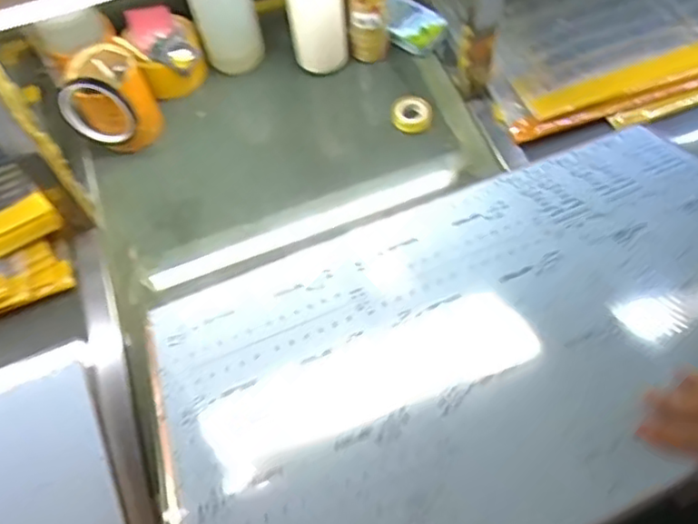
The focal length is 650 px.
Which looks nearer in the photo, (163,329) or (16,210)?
(163,329)

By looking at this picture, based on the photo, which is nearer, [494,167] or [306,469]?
[306,469]

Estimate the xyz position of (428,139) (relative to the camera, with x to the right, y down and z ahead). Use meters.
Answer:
(0.100, -0.154, 0.820)

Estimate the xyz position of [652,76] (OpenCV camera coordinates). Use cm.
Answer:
(44.6, -27.3, 96.0)

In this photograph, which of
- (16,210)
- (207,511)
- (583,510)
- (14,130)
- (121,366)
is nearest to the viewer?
(583,510)

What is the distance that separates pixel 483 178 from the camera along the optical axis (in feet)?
2.61

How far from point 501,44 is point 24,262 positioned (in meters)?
0.62

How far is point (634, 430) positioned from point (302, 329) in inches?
12.36

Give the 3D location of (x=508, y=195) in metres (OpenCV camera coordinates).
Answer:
(0.183, -0.076, 0.748)

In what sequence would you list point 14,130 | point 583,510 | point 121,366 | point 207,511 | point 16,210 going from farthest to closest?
point 16,210, point 121,366, point 14,130, point 207,511, point 583,510

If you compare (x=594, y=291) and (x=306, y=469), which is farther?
(x=594, y=291)

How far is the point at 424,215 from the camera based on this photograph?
750mm

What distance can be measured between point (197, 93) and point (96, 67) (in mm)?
221

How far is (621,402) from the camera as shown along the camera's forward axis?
0.50 m

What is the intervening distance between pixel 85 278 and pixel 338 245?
0.29 m

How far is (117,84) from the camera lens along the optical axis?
28.65 inches

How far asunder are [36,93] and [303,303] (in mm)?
467

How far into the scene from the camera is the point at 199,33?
0.83 meters

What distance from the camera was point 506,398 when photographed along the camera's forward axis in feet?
1.77

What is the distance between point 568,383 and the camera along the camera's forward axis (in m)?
0.53

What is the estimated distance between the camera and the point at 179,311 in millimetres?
712

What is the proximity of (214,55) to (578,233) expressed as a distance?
509 millimetres

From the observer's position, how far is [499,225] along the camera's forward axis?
70.2cm
